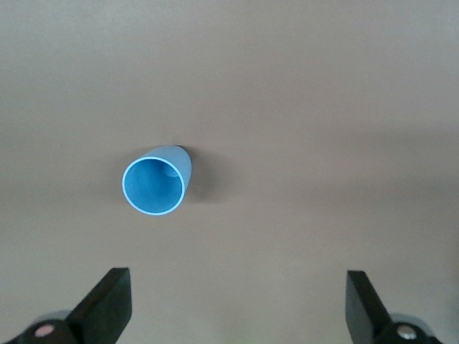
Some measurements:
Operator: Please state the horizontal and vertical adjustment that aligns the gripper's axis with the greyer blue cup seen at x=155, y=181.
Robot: Left: 148 millimeters; down: 36 millimeters.
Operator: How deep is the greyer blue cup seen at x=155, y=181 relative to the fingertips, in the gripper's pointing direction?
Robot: Approx. 372 millimeters.
